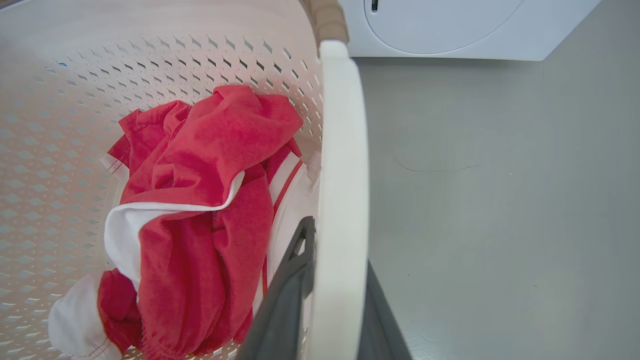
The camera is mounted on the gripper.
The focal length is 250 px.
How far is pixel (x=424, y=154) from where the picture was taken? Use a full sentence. In this image, the depth of pixel (x=424, y=154) is roughly 0.191m.
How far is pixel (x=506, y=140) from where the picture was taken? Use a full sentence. In this image, the depth of pixel (x=506, y=140) is roughly 0.180m.
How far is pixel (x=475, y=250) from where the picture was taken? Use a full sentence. In this image, the depth of pixel (x=475, y=250) is roughly 0.174m.
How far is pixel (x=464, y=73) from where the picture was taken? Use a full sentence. In this image, the depth of pixel (x=464, y=73) is roughly 0.194m.
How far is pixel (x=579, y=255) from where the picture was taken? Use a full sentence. In this image, the depth of pixel (x=579, y=255) is roughly 0.158m.
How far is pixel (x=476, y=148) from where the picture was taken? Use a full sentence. In this image, the depth of pixel (x=476, y=148) is roughly 0.184m.
